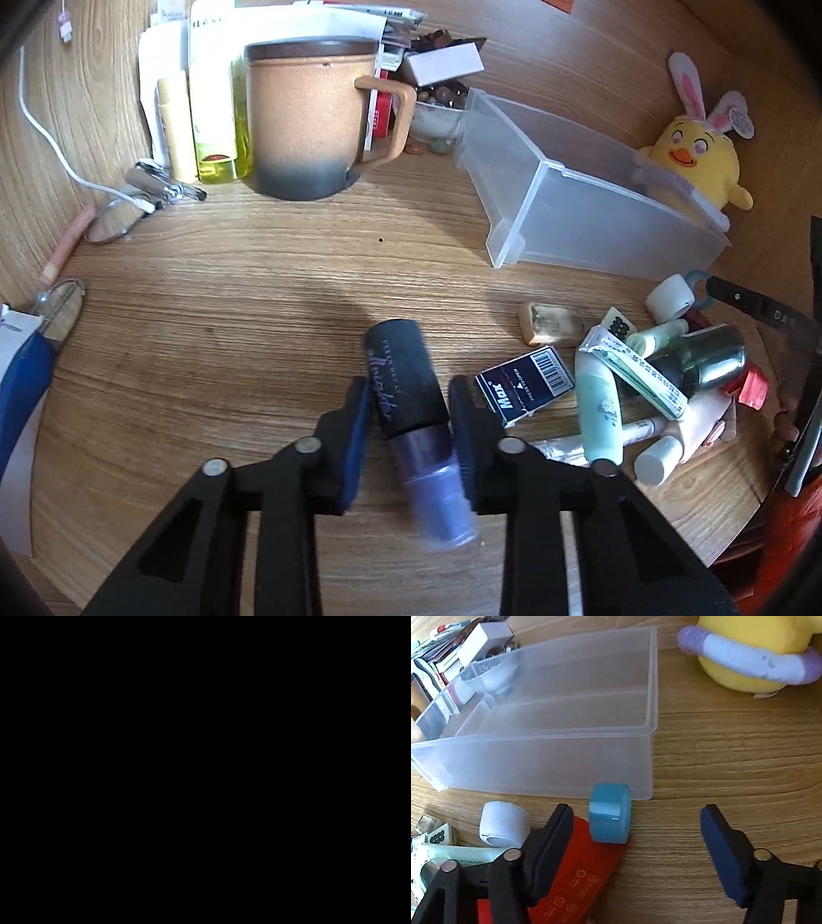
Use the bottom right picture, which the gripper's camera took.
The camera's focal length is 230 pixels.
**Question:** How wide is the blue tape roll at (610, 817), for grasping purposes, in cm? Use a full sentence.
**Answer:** The blue tape roll at (610, 817) measures 2.4 centimeters across.

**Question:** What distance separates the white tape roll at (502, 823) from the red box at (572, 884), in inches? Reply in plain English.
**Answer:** Straight-line distance, the white tape roll at (502, 823) to the red box at (572, 884): 2.4 inches.

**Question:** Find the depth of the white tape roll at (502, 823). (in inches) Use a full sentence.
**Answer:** Looking through the camera, the white tape roll at (502, 823) is about 5.0 inches away.

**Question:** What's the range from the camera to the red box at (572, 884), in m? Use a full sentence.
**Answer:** The estimated depth of the red box at (572, 884) from the camera is 0.112 meters.

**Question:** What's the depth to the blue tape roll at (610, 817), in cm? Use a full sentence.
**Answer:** The distance from the camera to the blue tape roll at (610, 817) is 12.4 centimeters.

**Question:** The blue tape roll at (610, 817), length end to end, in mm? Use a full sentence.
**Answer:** Tip to tip, the blue tape roll at (610, 817) measures about 36 millimeters.

